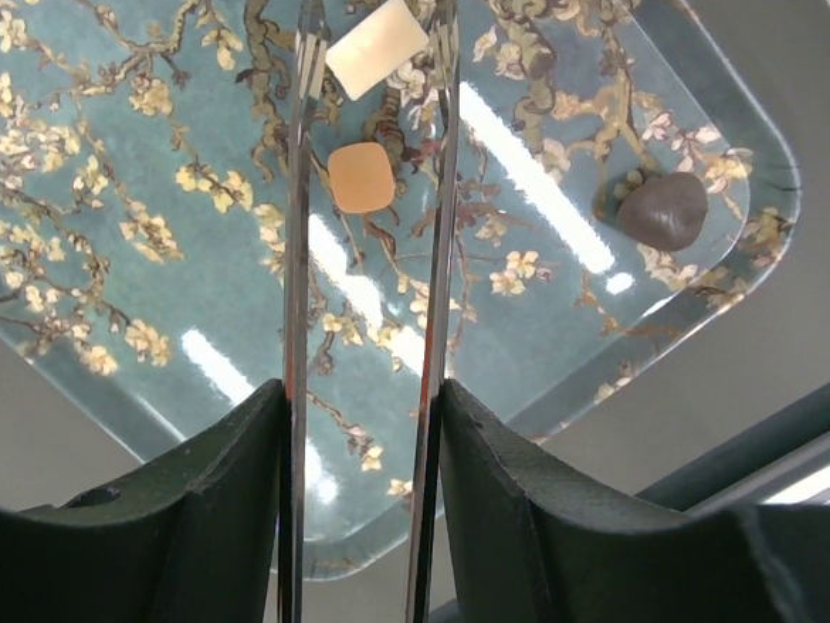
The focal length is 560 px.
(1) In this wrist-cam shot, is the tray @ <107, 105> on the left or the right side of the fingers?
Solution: Left.
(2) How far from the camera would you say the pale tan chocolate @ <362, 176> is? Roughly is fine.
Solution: 23 cm.
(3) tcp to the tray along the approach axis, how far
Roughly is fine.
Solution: 14 cm.
